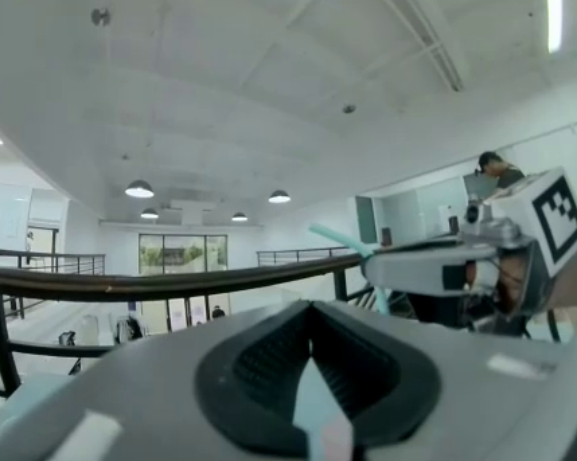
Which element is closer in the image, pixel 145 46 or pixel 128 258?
pixel 145 46

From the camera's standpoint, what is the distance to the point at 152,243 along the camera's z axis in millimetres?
6321

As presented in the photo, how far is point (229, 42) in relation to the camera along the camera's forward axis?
2026 mm

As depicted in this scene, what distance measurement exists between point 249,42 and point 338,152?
3.171 m

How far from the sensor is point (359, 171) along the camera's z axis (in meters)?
4.225

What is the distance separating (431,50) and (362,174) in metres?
2.734

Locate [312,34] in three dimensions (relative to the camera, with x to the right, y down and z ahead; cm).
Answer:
(26.7, -260.5, 196.4)

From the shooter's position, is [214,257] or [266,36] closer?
[266,36]

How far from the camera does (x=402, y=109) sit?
3350mm

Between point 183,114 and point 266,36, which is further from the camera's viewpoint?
point 183,114

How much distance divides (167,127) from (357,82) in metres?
3.695

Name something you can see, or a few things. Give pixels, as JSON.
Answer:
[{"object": "straw", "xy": [338, 238]}]

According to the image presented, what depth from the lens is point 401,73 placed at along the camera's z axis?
2518 mm

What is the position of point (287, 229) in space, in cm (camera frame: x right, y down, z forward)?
(-4.3, -3.8, 621.4)

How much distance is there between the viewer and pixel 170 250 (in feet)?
21.090

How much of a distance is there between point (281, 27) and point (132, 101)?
2.760 meters

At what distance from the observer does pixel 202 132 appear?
3.765m

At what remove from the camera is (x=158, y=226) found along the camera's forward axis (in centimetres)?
636.2
